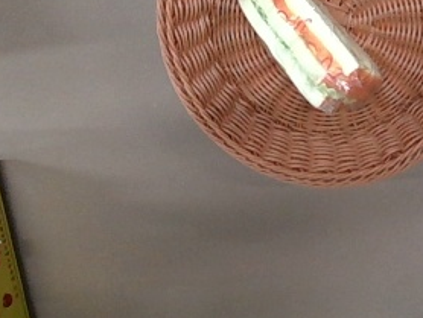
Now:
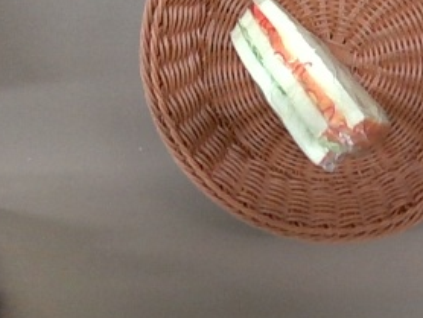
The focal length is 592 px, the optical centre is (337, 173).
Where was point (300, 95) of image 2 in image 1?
[301, 47]
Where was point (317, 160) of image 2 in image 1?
[317, 104]
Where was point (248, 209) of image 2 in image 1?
[255, 156]
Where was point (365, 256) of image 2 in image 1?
[361, 203]
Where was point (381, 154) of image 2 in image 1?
[374, 107]
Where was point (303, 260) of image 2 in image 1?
[304, 208]
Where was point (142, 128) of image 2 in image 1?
[156, 86]
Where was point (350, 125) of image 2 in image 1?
[346, 73]
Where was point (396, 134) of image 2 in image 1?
[388, 89]
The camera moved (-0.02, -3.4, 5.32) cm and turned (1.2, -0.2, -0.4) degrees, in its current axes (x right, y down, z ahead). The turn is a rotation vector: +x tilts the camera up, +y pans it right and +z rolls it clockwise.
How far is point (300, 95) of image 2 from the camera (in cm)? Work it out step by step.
Same point in image 1: (301, 47)
Lens distortion: small
With the camera's turn undone = (301, 47) rotated by (-1.2, 0.2, 0.4) degrees = (304, 60)
Parallax in y = 60 - 95 = -35 px
Pixels from centre = 60 - 173 = -113 px
Depth = (focal length × move down - pixels from centre × move ahead) / parallax = (592 × (-3.4) - (-113) × 5.32) / (-35) = (-2012.8 - (-601.16)) / (-35) = -1411.64 / (-35) = 40.3 cm
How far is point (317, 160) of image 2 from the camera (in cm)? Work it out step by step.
Same point in image 1: (317, 104)
Lens distortion: small
With the camera's turn undone = (317, 104) rotated by (-1.2, 0.2, 0.4) degrees = (320, 116)
Parallax in y = 116 - 160 = -44 px
Pixels from centre = 116 - 173 = -57 px
Depth = (focal length × move down - pixels from centre × move ahead) / parallax = (592 × (-3.4) - (-57) × 5.32) / (-44) = (-2012.8 - (-303.24)) / (-44) = -1709.56 / (-44) = 38.9 cm
